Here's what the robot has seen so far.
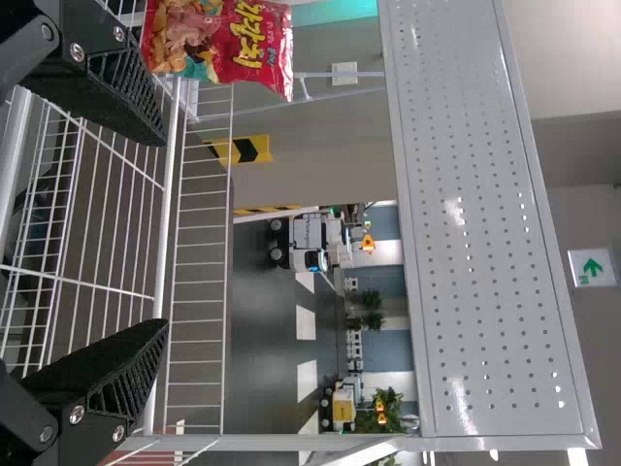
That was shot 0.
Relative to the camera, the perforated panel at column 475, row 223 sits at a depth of 1.7 feet.
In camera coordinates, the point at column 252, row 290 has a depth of 14.4 feet.
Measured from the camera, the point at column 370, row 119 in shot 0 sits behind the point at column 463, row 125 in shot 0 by 3.8 feet.
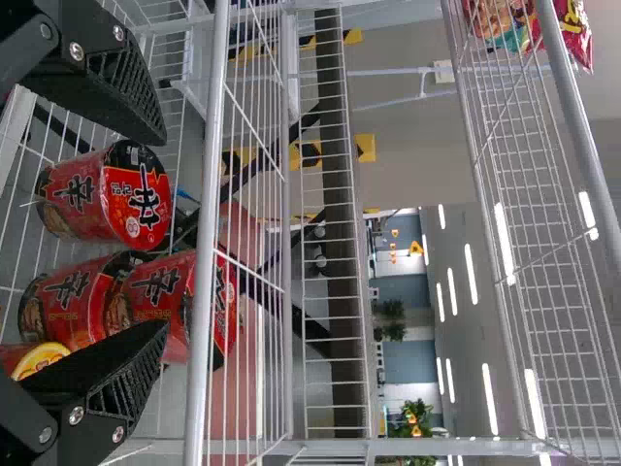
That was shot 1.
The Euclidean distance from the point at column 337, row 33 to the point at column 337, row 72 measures 0.3 feet.
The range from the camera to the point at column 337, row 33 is 2.1 feet.
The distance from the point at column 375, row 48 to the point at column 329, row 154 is 5.0 feet.
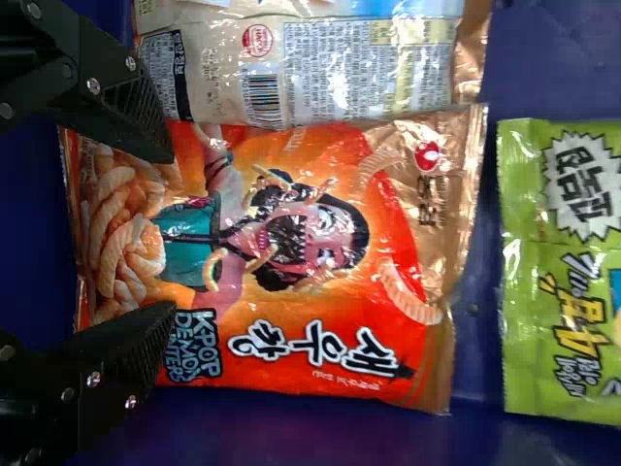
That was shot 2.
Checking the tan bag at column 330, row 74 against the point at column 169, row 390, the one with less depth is the tan bag at column 330, row 74.
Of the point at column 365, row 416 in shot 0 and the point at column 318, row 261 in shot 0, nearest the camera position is the point at column 318, row 261 in shot 0.
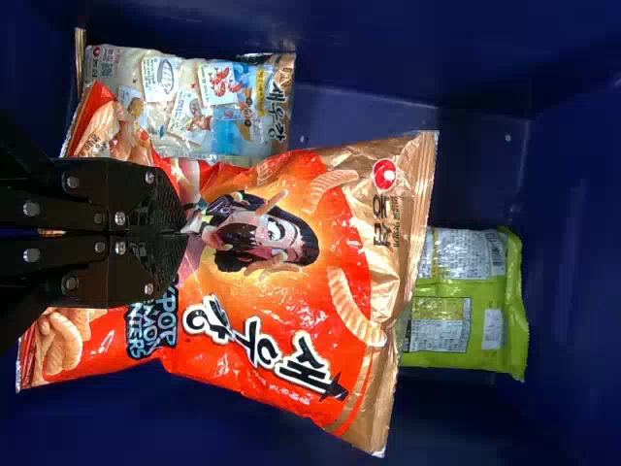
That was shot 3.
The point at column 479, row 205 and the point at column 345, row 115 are 0.4 feet apart.
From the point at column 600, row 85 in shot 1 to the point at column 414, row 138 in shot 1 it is 2.6 feet.
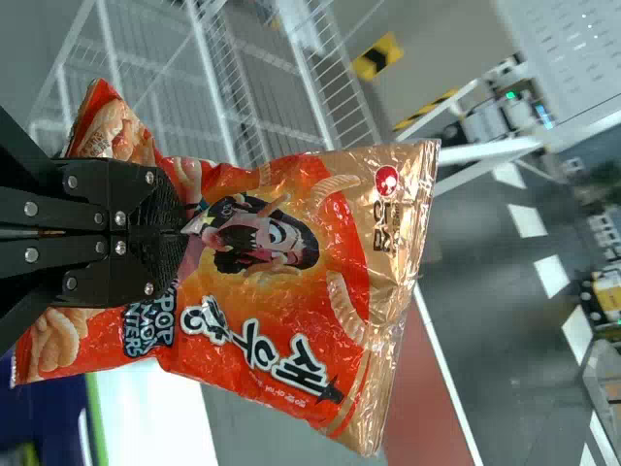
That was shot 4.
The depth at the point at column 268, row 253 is 0.6 feet.
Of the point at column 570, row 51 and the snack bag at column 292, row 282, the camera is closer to the snack bag at column 292, row 282.
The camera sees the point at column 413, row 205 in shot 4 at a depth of 0.6 feet.
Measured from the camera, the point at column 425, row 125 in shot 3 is 0.9 feet away.
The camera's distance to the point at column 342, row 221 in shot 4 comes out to 0.6 feet.
